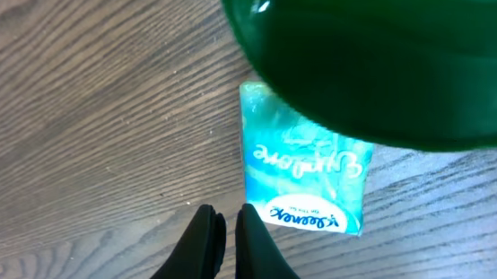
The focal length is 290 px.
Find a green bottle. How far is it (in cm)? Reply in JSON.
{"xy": [370, 46], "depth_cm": 11.7}
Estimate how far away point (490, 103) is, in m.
0.113
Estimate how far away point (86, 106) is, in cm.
17.9
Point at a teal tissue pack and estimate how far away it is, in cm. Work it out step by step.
Pixel: (303, 176)
Edges: (243, 150), (367, 168)
Span in the image = sqrt((367 - 243)**2 + (168 - 150)**2) = 125 px
Real span ~ 5.0 cm
Depth = focal length * real span / span in the image = 290 * 5.0 / 125 = 11.6 cm
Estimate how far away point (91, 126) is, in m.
0.185
